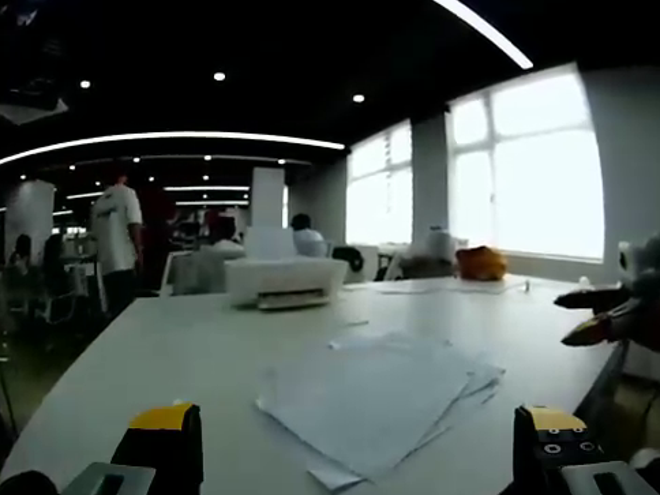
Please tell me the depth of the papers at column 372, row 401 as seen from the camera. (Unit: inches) 13.8in.
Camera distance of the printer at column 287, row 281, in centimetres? 99.2cm.
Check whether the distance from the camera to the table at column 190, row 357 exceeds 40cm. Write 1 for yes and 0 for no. 1
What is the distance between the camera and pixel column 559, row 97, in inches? 65.7in.
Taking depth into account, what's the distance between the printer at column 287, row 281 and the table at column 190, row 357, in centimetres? 53.5cm.
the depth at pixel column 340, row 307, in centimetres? 92.4cm.
